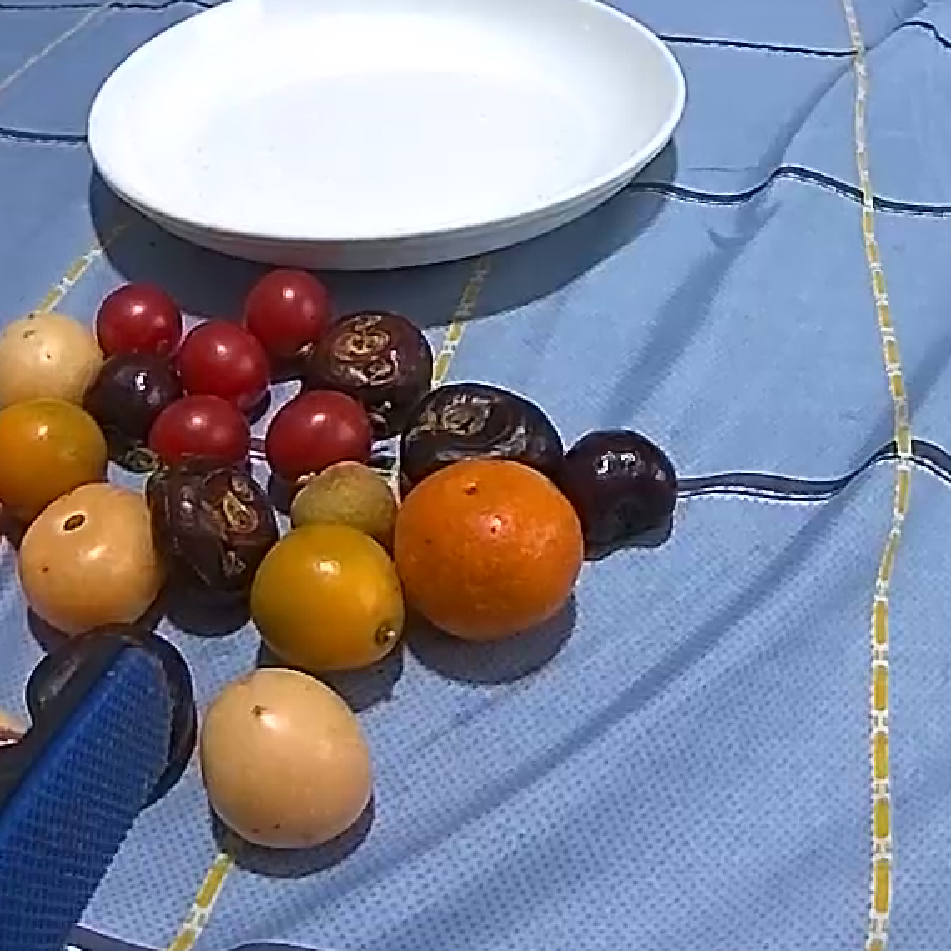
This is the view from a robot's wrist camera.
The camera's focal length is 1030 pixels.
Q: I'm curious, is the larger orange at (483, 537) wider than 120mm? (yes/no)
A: no
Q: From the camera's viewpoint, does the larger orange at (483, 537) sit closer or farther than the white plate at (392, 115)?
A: closer
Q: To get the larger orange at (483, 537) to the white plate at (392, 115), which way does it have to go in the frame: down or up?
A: up
